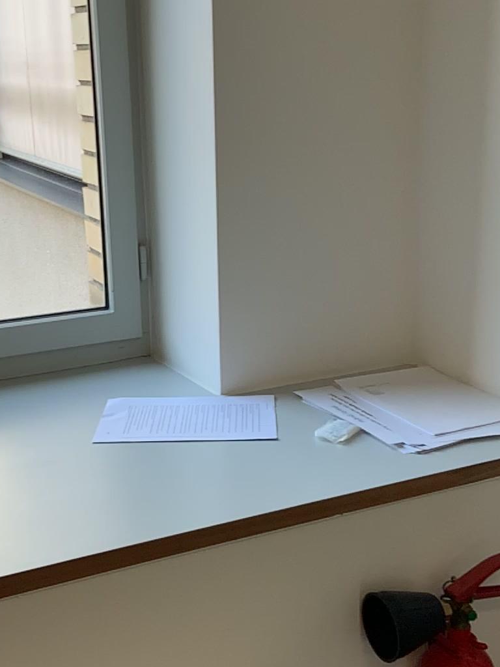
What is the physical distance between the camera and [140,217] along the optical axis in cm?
205

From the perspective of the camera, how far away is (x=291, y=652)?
1.48m

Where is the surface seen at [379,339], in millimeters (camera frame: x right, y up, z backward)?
(246, -13, -1984)

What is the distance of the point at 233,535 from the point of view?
4.50 ft

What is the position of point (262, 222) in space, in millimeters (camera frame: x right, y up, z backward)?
(22, 193, -1818)

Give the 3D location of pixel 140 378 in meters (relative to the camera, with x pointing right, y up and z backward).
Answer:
(-0.21, -0.09, -1.96)

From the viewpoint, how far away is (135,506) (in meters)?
1.39

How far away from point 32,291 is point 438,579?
2931 mm

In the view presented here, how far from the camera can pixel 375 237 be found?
1.93 m

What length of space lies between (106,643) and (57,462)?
0.32m

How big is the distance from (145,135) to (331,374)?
577mm

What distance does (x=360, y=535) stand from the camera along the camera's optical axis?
4.89 feet

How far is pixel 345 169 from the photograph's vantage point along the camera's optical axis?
1.87 metres

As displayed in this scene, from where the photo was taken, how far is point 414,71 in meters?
1.87

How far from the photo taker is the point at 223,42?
1698 mm
